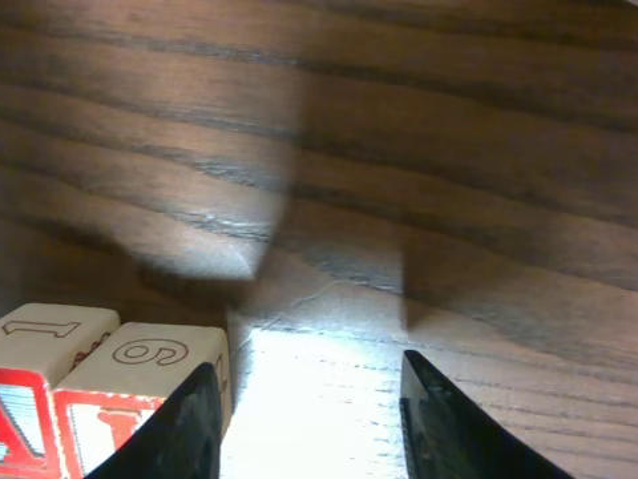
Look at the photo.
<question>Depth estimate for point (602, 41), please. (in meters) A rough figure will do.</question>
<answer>0.09</answer>
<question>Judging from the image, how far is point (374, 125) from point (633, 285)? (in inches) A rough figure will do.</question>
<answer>3</answer>
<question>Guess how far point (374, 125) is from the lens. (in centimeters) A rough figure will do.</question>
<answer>10</answer>
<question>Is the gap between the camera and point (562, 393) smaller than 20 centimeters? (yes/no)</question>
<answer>Yes.</answer>
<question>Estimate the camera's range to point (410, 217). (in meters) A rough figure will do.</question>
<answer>0.10</answer>
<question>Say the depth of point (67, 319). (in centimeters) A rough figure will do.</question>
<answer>11</answer>
